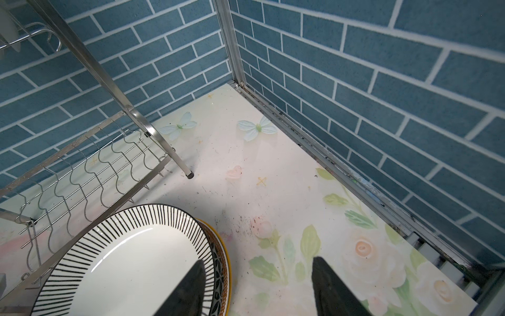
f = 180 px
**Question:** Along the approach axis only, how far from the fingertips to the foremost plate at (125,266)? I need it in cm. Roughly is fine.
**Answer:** around 12 centimeters

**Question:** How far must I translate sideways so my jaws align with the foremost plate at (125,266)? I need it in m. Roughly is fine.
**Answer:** 0.21 meters to the left

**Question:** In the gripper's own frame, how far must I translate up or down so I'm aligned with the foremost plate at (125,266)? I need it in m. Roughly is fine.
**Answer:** 0.17 meters down

